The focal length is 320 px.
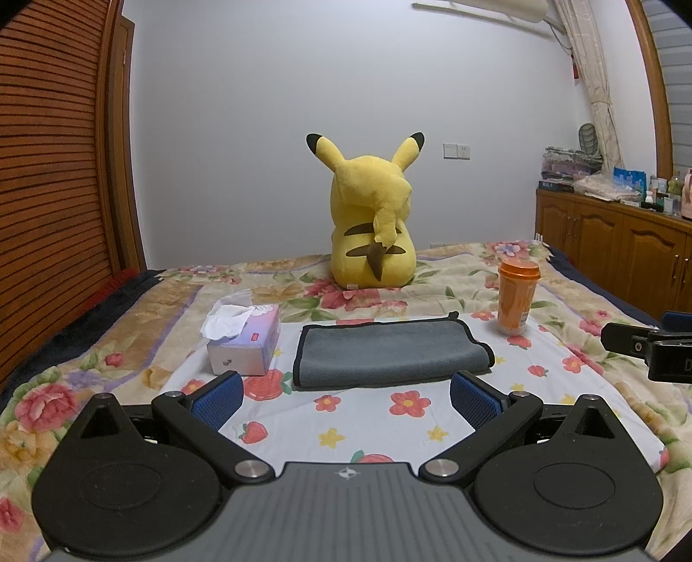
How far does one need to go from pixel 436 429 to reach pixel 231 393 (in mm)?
304

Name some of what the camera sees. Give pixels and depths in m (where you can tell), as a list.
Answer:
- tissue box (247, 342): 0.462 m
- white flowered cloth (368, 415): 0.390 m
- slatted wardrobe (52, 195)
- yellow plush toy (372, 229): 0.820 m
- orange lidded cup (517, 298): 0.526 m

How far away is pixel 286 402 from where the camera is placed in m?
0.414

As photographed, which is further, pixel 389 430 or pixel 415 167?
pixel 415 167

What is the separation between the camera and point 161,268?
1824mm

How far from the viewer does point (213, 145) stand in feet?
5.203

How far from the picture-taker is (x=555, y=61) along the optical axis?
1.424m

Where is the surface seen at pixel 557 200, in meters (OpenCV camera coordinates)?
(1.264, -0.598, 1.588)

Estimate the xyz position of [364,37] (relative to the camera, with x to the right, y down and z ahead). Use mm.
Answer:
(92, -1516, 1410)

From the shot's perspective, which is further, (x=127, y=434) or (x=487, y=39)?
(x=487, y=39)

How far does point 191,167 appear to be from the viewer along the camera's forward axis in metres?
1.618

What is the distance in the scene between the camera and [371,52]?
1.450 meters

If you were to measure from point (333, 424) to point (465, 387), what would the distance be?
0.956ft

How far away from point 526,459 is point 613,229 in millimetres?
1704

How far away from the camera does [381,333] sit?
0.581 meters

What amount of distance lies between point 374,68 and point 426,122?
44.6 cm

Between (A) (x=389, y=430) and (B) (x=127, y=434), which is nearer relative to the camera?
(B) (x=127, y=434)

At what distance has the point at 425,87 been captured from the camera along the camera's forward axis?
1.544 metres
